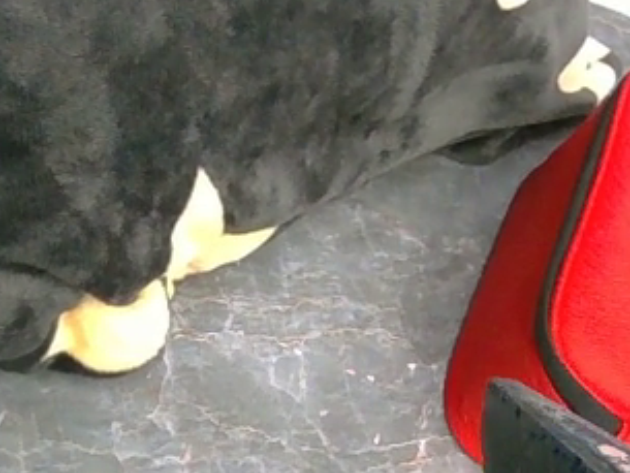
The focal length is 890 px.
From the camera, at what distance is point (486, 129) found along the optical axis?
51.6 centimetres

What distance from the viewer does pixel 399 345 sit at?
0.47 m

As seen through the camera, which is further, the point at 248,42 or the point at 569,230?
the point at 569,230

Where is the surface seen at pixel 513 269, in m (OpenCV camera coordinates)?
(0.099, 0.018, 0.462)

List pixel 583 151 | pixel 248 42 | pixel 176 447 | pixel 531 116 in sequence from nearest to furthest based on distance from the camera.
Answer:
pixel 248 42
pixel 176 447
pixel 583 151
pixel 531 116

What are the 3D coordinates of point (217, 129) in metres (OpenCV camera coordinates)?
(-0.038, -0.041, 0.343)

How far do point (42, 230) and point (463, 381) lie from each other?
24.4cm

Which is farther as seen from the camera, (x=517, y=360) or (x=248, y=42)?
(x=517, y=360)

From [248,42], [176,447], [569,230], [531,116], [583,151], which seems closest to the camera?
[248,42]

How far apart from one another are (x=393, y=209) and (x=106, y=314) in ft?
0.68

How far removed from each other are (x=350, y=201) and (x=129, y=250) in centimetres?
20.5

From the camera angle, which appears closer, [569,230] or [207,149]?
[207,149]

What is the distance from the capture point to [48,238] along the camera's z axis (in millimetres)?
294

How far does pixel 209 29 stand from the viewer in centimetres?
31.9

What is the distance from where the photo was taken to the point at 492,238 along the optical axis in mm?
537

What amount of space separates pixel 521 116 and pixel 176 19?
0.865ft

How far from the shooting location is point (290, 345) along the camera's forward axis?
1.475 ft

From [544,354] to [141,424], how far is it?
0.18 m

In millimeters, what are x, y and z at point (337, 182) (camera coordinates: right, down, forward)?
(10, -25, 434)

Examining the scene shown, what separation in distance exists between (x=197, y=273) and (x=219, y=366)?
5.1cm

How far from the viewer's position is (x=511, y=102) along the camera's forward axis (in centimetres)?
49.6

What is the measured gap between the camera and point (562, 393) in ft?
1.29

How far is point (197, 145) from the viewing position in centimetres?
33.9
